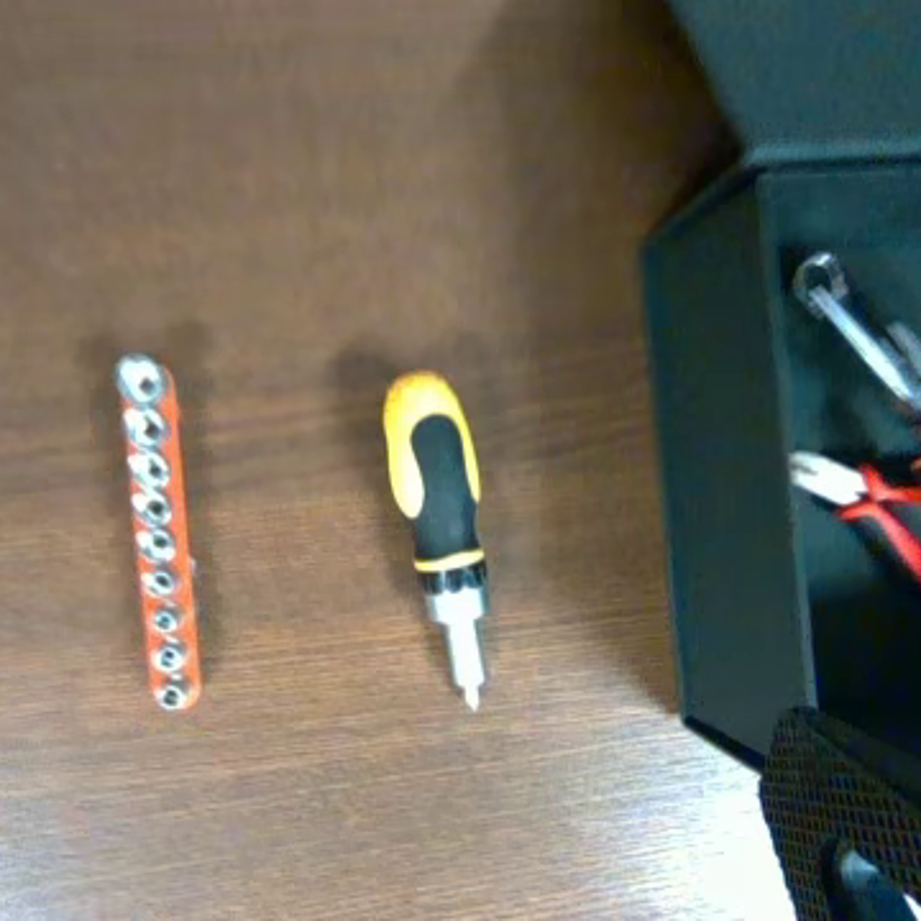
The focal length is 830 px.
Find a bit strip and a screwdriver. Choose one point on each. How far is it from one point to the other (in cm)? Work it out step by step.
Bit strip: pixel (159, 533), depth ≈ 28.3 cm
Screwdriver: pixel (436, 523), depth ≈ 28.0 cm
Offset across the image ≈ 9.4 cm
Depth offset = 28.3 − 28.0 = 0.3 cm
Straight-line distance = √(offset across the image² + depth offset²) = √(9.4² + 0.3²) = 9.4 cm
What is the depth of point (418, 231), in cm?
31.1
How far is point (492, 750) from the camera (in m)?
0.304
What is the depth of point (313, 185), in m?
0.310
